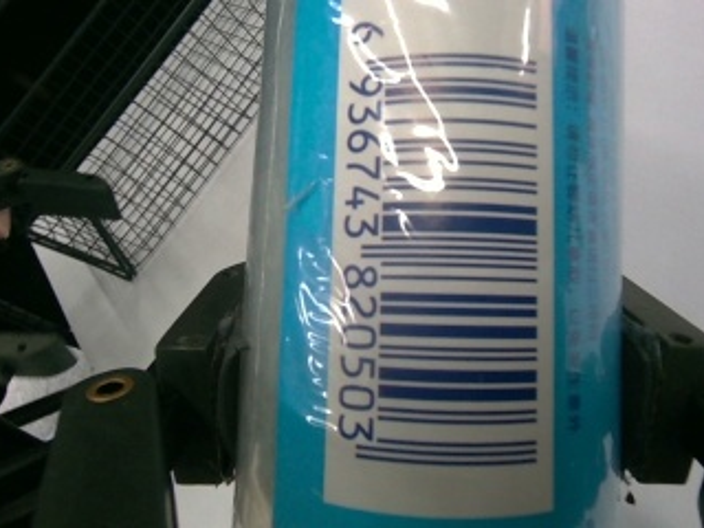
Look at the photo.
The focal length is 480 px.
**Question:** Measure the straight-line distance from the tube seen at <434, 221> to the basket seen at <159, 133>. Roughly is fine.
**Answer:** 38 centimeters

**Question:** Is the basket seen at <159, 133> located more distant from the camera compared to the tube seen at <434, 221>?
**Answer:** yep

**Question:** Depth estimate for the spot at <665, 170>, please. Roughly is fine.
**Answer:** 18 centimeters

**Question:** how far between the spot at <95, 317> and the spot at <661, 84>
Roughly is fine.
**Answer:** 36 centimeters

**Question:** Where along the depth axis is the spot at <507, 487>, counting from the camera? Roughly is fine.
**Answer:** 5 centimeters

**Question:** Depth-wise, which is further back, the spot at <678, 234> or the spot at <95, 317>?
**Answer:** the spot at <95, 317>

